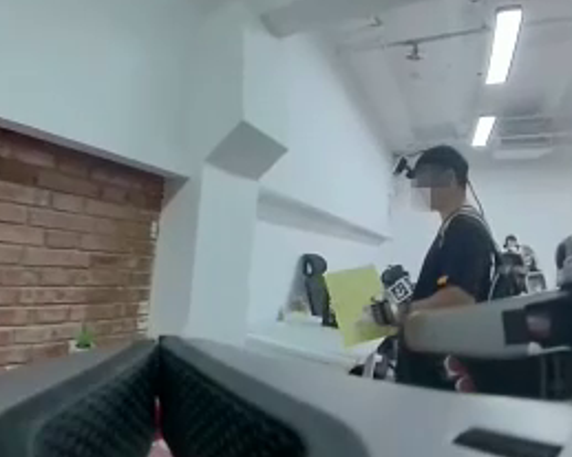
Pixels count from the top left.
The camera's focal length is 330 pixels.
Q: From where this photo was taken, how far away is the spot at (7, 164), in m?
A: about 0.663 m
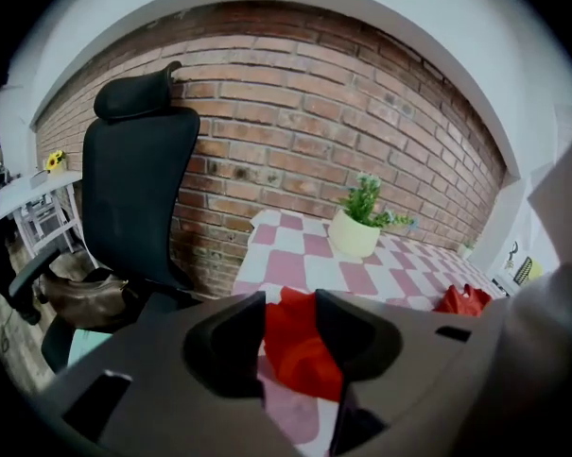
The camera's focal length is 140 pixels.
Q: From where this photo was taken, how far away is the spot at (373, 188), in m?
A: about 0.273 m
